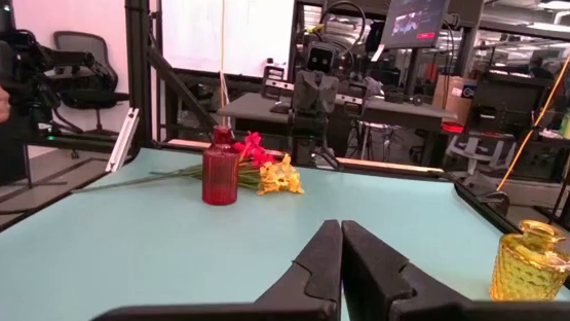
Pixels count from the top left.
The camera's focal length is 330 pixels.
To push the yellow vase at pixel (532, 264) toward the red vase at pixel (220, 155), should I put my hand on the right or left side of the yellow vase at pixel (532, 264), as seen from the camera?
right
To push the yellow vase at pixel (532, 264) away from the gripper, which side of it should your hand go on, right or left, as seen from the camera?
left
